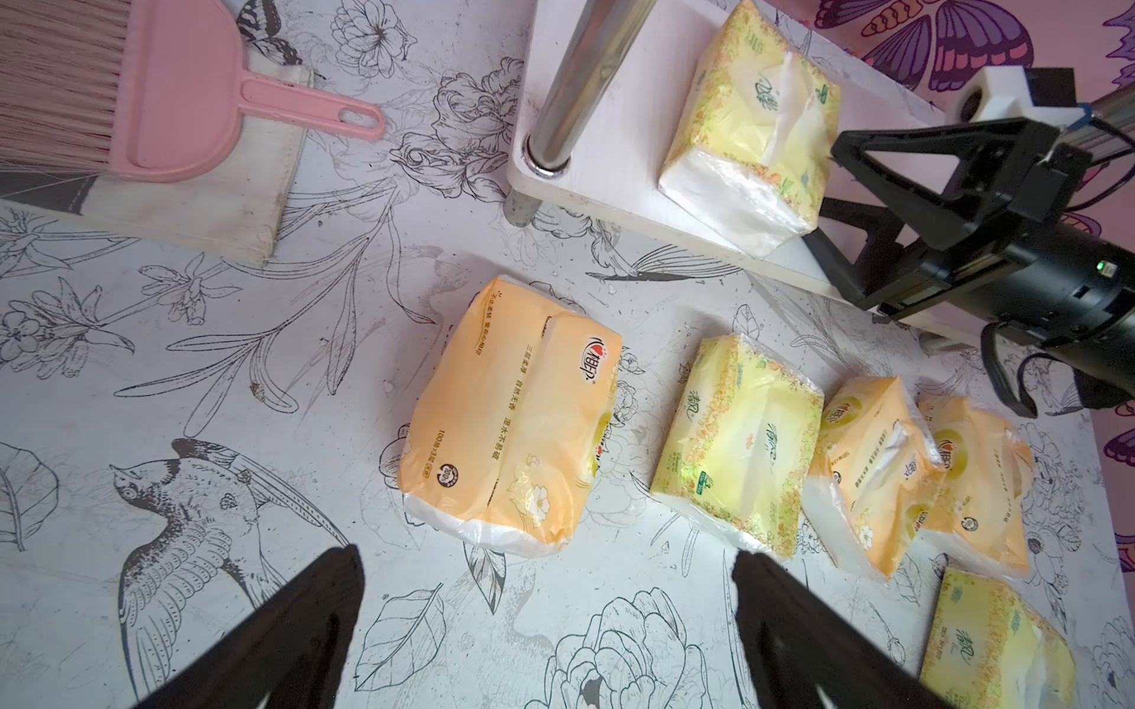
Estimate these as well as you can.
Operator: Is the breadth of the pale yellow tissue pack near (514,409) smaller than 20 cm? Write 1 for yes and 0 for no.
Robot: 1
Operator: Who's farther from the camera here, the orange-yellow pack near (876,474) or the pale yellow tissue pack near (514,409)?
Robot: the orange-yellow pack
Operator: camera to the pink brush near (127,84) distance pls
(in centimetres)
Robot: roughly 21 cm
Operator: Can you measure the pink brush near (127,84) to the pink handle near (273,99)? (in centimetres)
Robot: roughly 7 cm
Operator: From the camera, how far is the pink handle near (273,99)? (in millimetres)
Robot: roughly 246 mm
